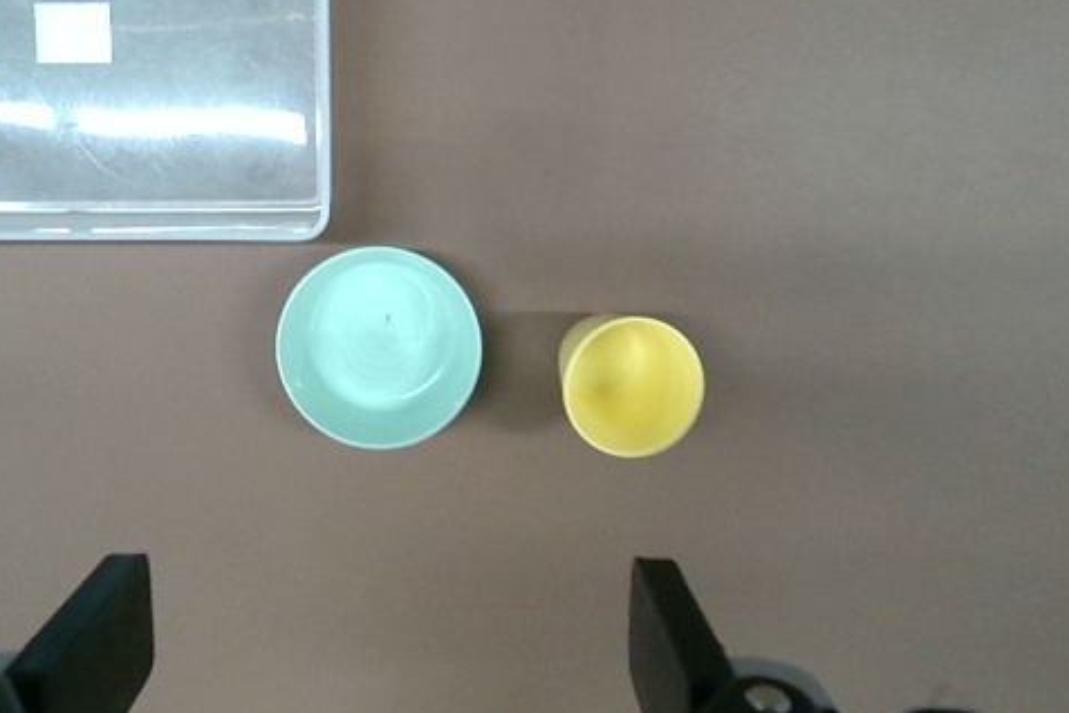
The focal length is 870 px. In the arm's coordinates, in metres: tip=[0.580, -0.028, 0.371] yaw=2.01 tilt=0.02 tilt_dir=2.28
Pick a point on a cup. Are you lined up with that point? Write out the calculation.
Cup: at (630, 384)
Spot straight below the gripper: (416, 334)
Offset right in the image ≈ 0.130 m
Offset up in the image ≈ -0.031 m
Image right, in the arm's axes = (cos(yaw), sin(yaw)) = (cos(2.01), sin(2.01)) = (-0.425, 0.905)
Image up, in the arm's axes = (-sin(yaw), cos(yaw)) = (-0.905, -0.425)
Move = offset right · image right + offset up · image up = 0.130 · (-0.425, 0.905) + (-0.031) · (-0.905, -0.425) = (-0.027, 0.131) m
Target = tip + move = (0.580, -0.028) + (-0.027, 0.131) = (0.553, 0.103) m
Length of the move = √((-0.027)² + 0.131²) = 0.134 m
Lined up (within 0.02 m)? 0.134 ≥ 0.02, so no
